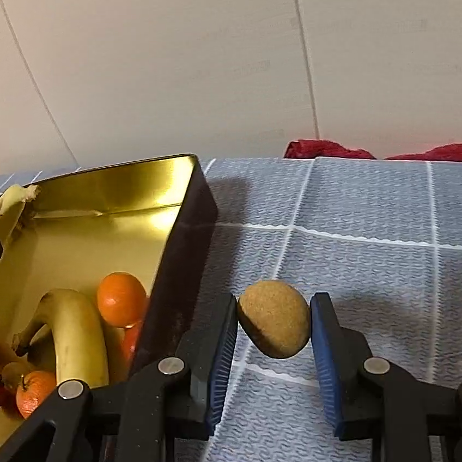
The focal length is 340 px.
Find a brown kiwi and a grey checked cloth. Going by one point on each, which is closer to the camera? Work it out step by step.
Brown kiwi: at (274, 325), depth ≈ 10.7 cm
Grey checked cloth: at (443, 213), depth ≈ 22.3 cm
Compare the depths: 10.7 < 22.3
Closer to the camera: brown kiwi
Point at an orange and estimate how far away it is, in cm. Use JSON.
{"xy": [122, 298], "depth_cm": 18.6}
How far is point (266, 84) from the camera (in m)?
0.30
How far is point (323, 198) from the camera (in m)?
0.26
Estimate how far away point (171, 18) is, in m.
0.27
